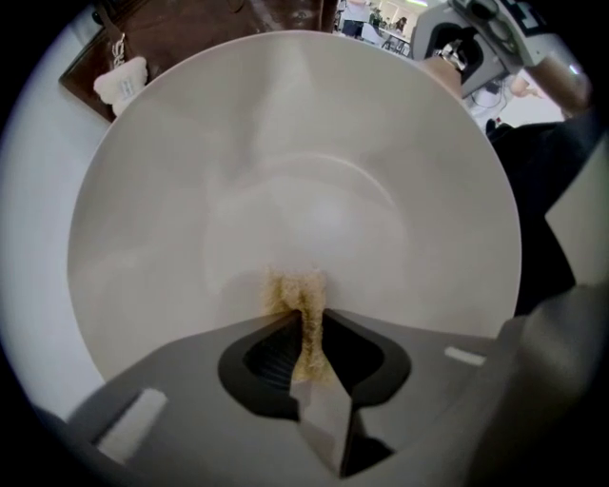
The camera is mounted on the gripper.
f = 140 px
pixel 330,136 z-depth	12 cm
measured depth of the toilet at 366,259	Not in the image
the pan bowl at 295,189 / pixel 195,247 distance	10 cm
